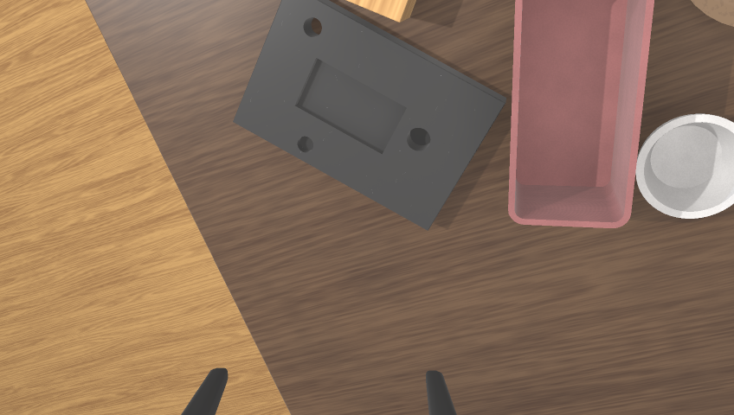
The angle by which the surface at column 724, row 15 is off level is 0°.
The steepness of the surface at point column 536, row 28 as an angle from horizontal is 0°.
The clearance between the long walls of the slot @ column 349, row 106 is 35mm.
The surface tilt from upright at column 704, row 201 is 17°.
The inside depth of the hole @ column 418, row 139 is 14mm.
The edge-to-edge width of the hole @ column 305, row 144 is 11mm.
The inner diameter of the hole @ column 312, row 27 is 12mm.
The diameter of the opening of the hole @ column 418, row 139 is 15mm.
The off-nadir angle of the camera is 25°.
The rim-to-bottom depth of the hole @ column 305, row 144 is 6mm.
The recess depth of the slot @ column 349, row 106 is 5mm.
